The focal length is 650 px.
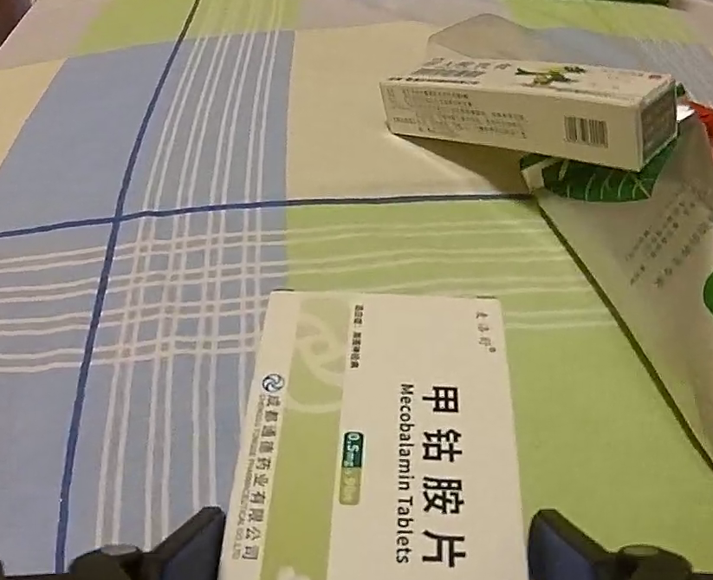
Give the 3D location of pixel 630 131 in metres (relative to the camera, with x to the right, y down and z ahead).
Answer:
(0.096, -0.058, 0.211)

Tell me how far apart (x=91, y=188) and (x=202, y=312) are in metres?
0.10

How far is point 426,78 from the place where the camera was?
0.28 m

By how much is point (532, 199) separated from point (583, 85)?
0.188 ft

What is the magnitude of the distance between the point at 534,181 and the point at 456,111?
0.04 metres

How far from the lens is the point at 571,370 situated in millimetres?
206

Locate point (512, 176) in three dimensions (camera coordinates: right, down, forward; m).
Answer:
(0.069, -0.051, 0.279)

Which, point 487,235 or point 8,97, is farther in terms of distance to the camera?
point 8,97

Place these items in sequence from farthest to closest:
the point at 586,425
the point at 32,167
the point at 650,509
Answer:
1. the point at 32,167
2. the point at 586,425
3. the point at 650,509

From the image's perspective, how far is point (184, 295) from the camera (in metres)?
0.23

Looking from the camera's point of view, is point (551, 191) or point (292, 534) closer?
point (292, 534)

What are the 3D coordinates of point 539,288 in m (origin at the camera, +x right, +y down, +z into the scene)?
(0.067, -0.001, 0.233)

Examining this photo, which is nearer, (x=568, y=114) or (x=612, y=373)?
(x=612, y=373)

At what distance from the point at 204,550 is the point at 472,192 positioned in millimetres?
192

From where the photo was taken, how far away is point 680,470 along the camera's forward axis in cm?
17.9

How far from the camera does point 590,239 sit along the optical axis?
0.23m

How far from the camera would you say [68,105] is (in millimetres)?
328

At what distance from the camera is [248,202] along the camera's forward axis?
266 mm

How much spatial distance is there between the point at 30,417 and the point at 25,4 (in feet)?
4.67

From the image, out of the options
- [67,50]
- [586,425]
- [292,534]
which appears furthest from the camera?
[67,50]

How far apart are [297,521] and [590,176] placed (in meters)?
0.17

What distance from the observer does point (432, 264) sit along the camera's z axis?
0.789ft

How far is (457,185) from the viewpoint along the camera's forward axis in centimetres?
27.4
